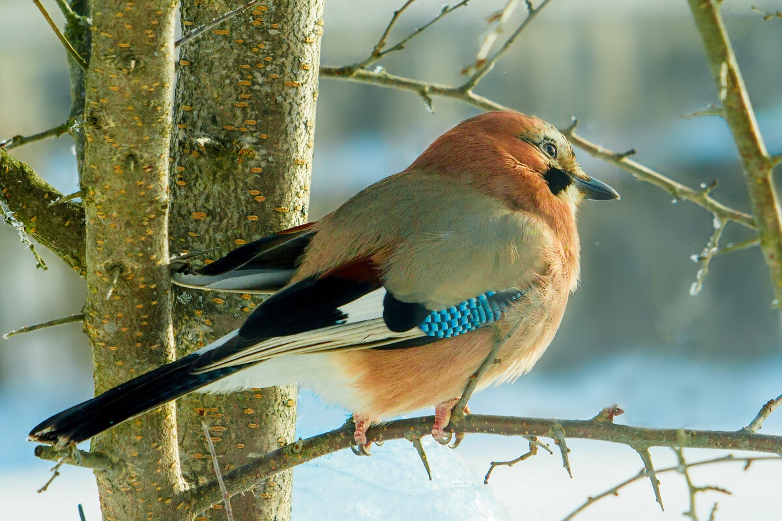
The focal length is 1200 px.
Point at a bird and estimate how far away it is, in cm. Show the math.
Position in the image: (391, 284)
Opposite edges: (34, 439), (607, 186)
Size in the image = √((607 - 34)² + (439 - 186)²) = 626 px
Actual size ≈ 31.0 cm
Depth = focal length · actual size / size in the image = 1200 · 31.0 / 626 = 59.4 cm
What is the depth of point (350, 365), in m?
0.60
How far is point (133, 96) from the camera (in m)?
0.50
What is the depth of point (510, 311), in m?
0.59
